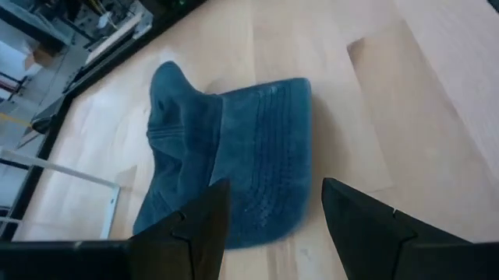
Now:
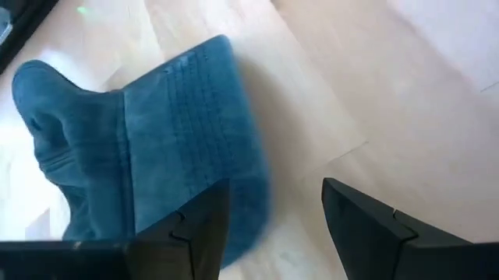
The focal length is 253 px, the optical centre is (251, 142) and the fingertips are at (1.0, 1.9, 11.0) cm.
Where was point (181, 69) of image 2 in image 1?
[270, 95]
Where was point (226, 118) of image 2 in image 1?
[293, 139]
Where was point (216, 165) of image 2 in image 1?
[276, 169]
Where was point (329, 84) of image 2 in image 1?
[375, 133]
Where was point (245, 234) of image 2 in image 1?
[280, 225]
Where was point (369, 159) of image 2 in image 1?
[391, 199]
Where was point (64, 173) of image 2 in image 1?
[164, 142]
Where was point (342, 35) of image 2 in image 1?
[397, 99]
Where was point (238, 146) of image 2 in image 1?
[296, 160]
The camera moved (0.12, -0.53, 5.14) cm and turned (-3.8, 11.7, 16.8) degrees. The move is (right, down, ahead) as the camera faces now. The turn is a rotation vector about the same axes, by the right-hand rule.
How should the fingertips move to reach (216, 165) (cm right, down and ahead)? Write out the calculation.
Match in image 1: (276, 169)
Lens distortion: small
Corrected for the turn = (276, 169) rotated by (3.8, -11.7, -16.8) degrees = (229, 151)
Parallax in y = 151 - 165 = -14 px
Pixels from centre = 151 - 142 = 9 px
Depth = (focal length * move down - pixels from centre * move ahead) / parallax = (253 * (-0.53) - 9 * 5.14) / (-14) = (-134.09 - 46.26) / (-14) = -180.35 / (-14) = 12.9 cm
Right of the camera = (x - centre x) * depth / focal length = (216 - 251) * 12.9 / 253 = -1.8 cm
Down from the camera = (y - centre y) * depth / focal length = (165 - 142) * 12.9 / 253 = 1.2 cm
Offset = (right, down, depth) - fingertips = (-1.8, 1.2, 12.9) - (1.0, 1.9, 11.0) = (-2.8, -0.7, 1.9) cm
Would closing now pinch that exact spot? no
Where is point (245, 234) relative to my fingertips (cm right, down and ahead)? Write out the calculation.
Match in image 1: (280, 225)
Lens distortion: small
Corrected for the turn = (280, 225) rotated by (3.8, -11.7, -16.8) degrees = (249, 202)
Parallax in y = 202 - 234 = -32 px
Pixels from centre = 202 - 142 = 60 px
Depth = (focal length * move down - pixels from centre * move ahead) / parallax = (253 * (-0.53) - 60 * 5.14) / (-32) = (-134.09 - 308.4) / (-32) = -442.49 / (-32) = 13.8 cm
Right of the camera = (x - centre x) * depth / focal length = (245 - 251) * 13.8 / 253 = -0.3 cm
Down from the camera = (y - centre y) * depth / focal length = (234 - 142) * 13.8 / 253 = 5.0 cm
Offset = (right, down, depth) - fingertips = (-0.3, 5.0, 13.8) - (1.0, 1.9, 11.0) = (-1.3, 3.1, 2.8) cm
Would closing now pinch that exact spot? no
